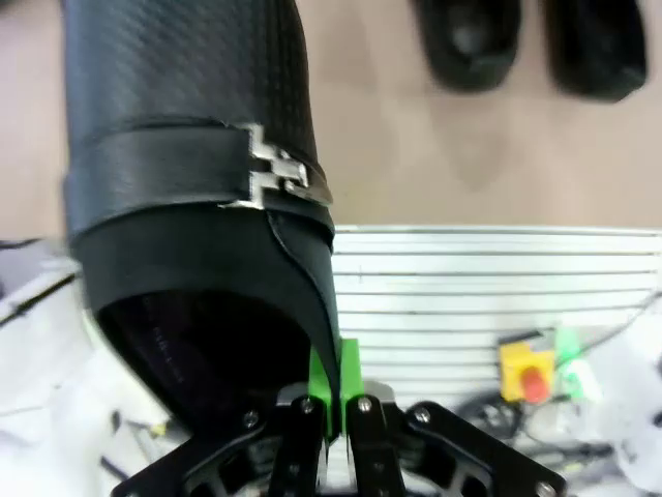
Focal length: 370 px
- Which one's further back, the point at (40, 362) or the point at (578, 153)?
- The point at (40, 362) is farther.
- Which one's further back, the point at (467, 262) or the point at (237, 205)?
- The point at (467, 262) is farther.
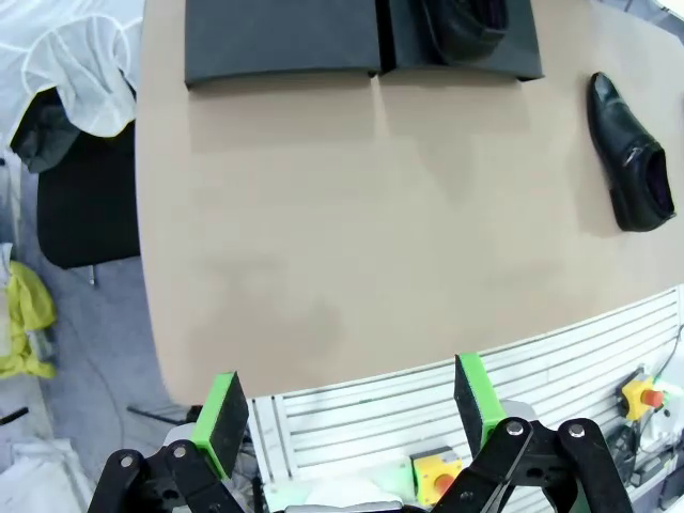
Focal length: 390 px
- Which one's further back, the point at (488, 252) or the point at (126, 370)?
- The point at (126, 370) is farther.
- Which one's further back, the point at (306, 115) or the point at (25, 374)?
- The point at (25, 374) is farther.
